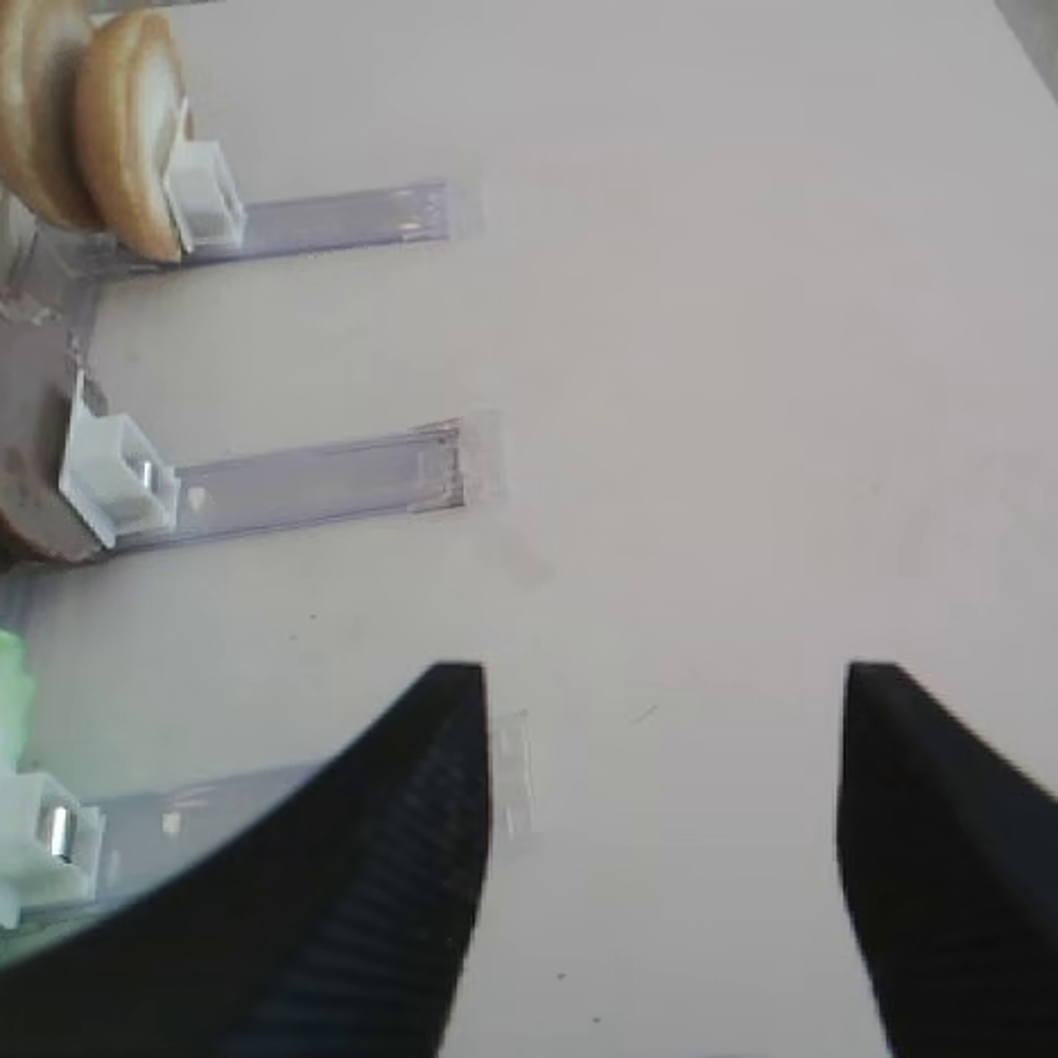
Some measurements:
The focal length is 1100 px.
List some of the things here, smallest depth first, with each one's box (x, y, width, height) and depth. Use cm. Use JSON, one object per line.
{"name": "white plastic block", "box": [59, 373, 122, 176], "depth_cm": 36.3}
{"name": "clear plastic rail", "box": [118, 420, 348, 134], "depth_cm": 40.8}
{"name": "toy bread slice", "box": [75, 9, 110, 253], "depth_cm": 41.7}
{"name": "white plastic block", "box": [163, 99, 83, 154], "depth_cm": 46.9}

